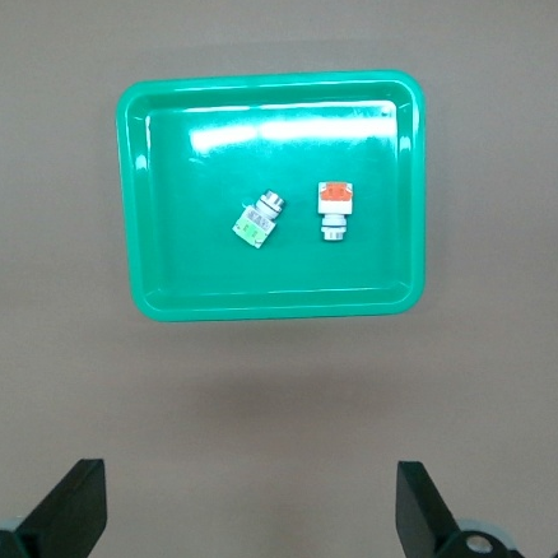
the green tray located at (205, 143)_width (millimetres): 330
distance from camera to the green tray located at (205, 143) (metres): 0.560
